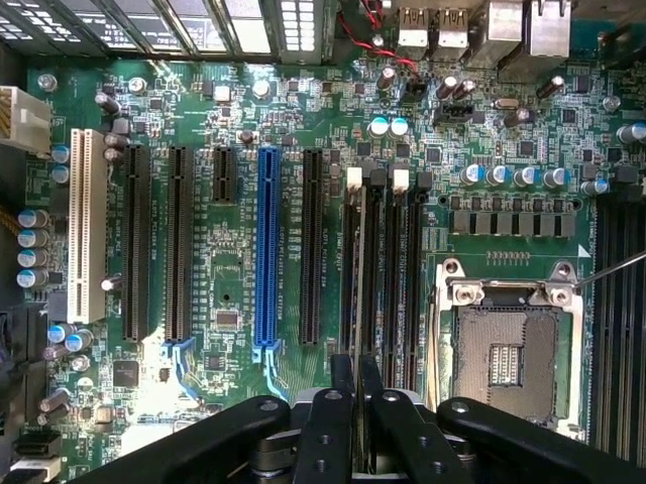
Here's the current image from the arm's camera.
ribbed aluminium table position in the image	not in frame
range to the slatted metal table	not visible
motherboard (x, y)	(233, 304)
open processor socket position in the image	(504, 348)
